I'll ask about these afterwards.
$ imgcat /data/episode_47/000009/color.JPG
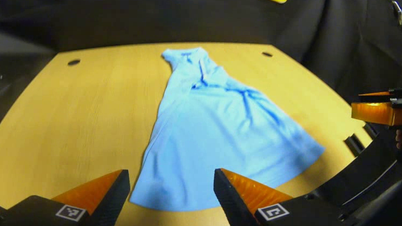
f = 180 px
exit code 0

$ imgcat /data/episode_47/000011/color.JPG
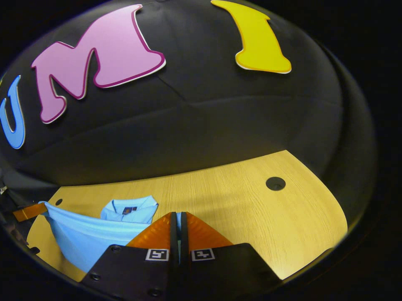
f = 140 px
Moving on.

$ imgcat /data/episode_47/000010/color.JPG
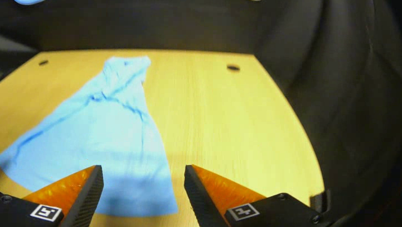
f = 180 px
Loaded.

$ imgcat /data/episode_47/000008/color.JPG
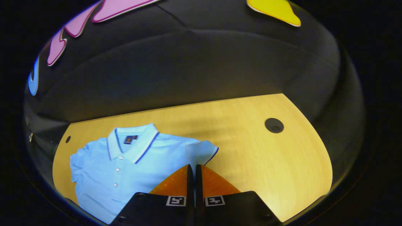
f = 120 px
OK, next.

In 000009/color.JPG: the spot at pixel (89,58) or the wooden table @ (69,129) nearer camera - The wooden table @ (69,129)
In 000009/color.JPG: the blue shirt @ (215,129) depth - 330 mm
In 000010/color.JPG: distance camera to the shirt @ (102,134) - 328 mm
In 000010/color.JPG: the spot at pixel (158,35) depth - 633 mm
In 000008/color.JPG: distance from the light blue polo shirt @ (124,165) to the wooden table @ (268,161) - 296 mm
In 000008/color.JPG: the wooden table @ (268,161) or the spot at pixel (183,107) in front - The wooden table @ (268,161)
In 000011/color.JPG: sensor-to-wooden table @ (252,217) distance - 218 mm
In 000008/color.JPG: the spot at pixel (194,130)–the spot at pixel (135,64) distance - 208 mm
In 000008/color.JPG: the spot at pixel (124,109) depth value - 299 mm
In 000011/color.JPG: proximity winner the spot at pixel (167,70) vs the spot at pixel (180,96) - The spot at pixel (167,70)
